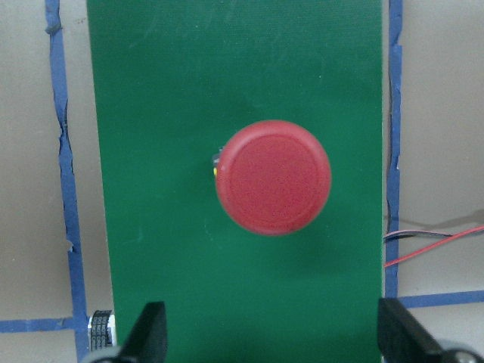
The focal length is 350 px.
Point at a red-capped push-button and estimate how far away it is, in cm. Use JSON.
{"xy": [272, 177], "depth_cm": 14.2}
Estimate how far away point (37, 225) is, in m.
0.256
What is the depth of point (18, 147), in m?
0.249
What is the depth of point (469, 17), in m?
0.253
